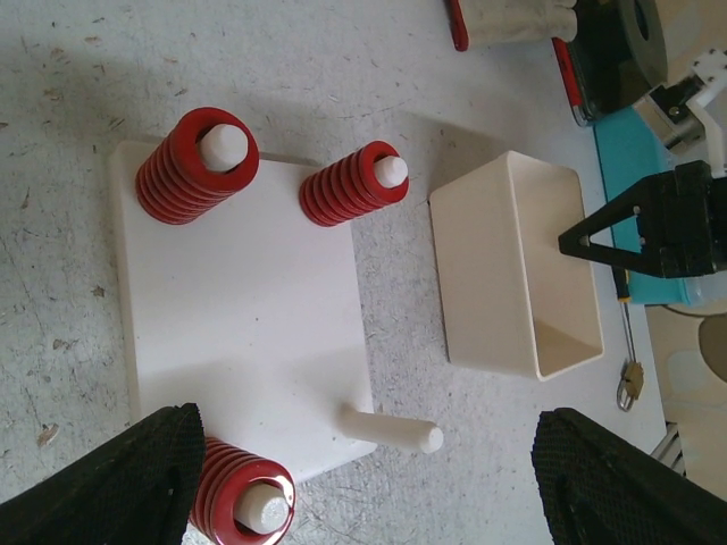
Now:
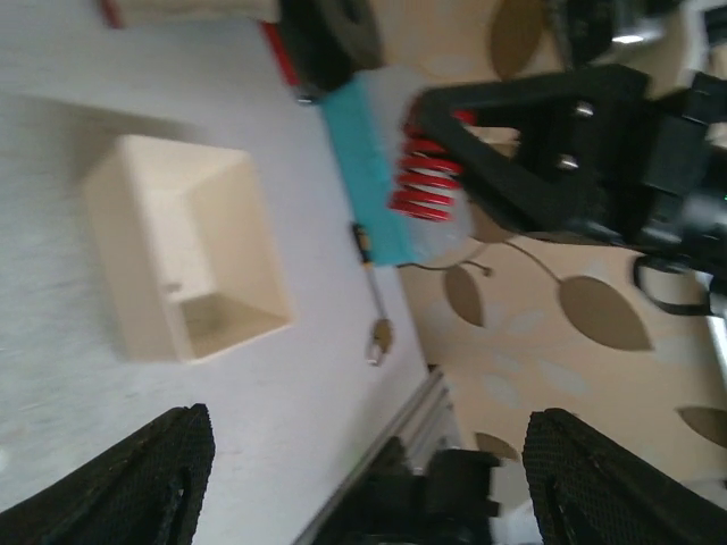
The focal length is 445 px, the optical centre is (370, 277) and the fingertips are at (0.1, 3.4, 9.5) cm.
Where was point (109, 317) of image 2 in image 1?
[438, 317]
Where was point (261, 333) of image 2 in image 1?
[586, 360]
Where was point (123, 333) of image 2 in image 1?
[446, 334]
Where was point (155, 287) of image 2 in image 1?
[522, 299]
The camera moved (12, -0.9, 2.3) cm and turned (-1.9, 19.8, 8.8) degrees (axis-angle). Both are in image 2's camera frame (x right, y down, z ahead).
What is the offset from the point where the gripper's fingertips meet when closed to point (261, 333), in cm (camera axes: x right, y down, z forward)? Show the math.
Match in image 1: (586, 360)
Lens distortion: small
Without the rotation = (586, 360) rotated by (1.9, -19.8, -8.8) degrees = (425, 318)
Parallax in x = 425 − 261 = 164 px
Pixels from centre = 425 − 370 = 55 px
Depth = (focal length × move right − pixels from centre × move ahead) ÷ parallax = (445 × 12 − 55 × 2.3) ÷ 164 = (5340 − 126.5) ÷ 164 = 5213.5 ÷ 164 = 31.8 cm
Right of the camera = (x − centre x) × depth ÷ focal length = (261 − 370) × 31.8 ÷ 445 = -7.8 cm
Down from the camera = (y − centre y) × depth ÷ focal length = (333 − 277) × 31.8 ÷ 445 = 4.0 cm
From the fingertips = (right, down, depth) − fingertips = (-7.8, 4.0, 31.8) − (0.1, 3.4, 9.5) = (-7.9, 0.6, 22.3) cm
Between the fingers? no
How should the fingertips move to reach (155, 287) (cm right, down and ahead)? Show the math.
Match in image 1: (522, 299)
Lens distortion: small
Without the rotation = (522, 299) rotated by (1.9, -19.8, -8.8) degrees = (364, 273)
Parallax in x = 364 − 155 = 209 px
Pixels from centre = 364 − 370 = -6 px
Depth = (focal length × move right − pixels from centre × move ahead) ÷ parallax = (445 × 12 − (-6) × 2.3) ÷ 209 = (5340 − (-13.8)) ÷ 209 = 5353.8 ÷ 209 = 25.6 cm
Right of the camera = (x − centre x) × depth ÷ focal length = (155 − 370) × 25.6 ÷ 445 = -12.4 cm
Down from the camera = (y − centre y) × depth ÷ focal length = (287 − 277) × 25.6 ÷ 445 = 0.6 cm
From the fingertips = (right, down, depth) − fingertips = (-12.4, 0.6, 25.6) − (0.1, 3.4, 9.5) = (-12.5, -2.8, 16.1) cm
Between the fingers? no
